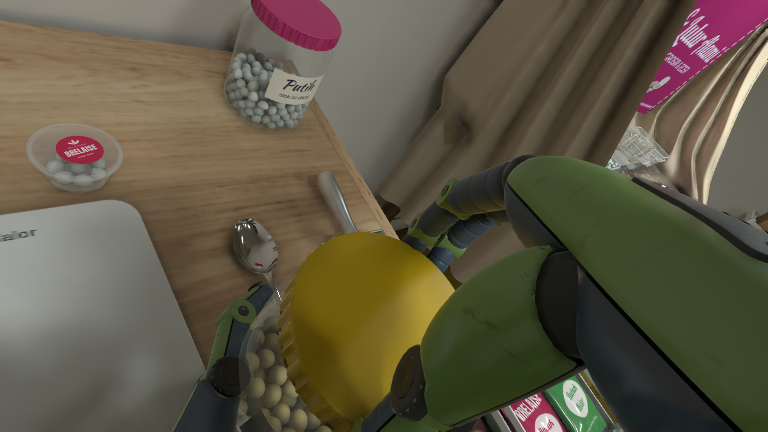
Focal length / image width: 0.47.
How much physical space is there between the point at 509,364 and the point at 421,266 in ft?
0.40

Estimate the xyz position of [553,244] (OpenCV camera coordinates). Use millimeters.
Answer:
(38, 6, 83)

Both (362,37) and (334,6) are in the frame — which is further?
(362,37)

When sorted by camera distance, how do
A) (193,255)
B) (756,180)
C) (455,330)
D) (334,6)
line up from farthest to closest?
(756,180)
(334,6)
(193,255)
(455,330)

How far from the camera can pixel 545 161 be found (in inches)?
4.25

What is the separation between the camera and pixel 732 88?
1.50m

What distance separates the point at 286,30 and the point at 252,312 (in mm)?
287

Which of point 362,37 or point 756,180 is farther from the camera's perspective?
point 756,180

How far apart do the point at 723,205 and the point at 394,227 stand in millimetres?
2721

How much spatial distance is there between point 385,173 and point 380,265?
3.224ft

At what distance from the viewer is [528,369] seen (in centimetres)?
7.8

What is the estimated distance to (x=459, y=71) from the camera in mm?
791

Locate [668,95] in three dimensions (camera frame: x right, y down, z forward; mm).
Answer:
(1163, -492, 1526)

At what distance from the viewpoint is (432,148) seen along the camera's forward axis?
0.93 metres

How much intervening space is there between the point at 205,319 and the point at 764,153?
361.7 centimetres

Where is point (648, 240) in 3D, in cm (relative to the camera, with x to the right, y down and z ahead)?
(4.5, 0.4, 6.3)

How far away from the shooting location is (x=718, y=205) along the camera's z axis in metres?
2.79

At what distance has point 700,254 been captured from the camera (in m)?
0.06

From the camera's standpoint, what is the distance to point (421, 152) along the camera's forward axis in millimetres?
953

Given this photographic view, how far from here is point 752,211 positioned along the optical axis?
247.8 centimetres

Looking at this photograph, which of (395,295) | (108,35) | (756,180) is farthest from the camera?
(756,180)

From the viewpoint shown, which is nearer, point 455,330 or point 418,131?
point 455,330

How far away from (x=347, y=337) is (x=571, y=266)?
10.4 centimetres
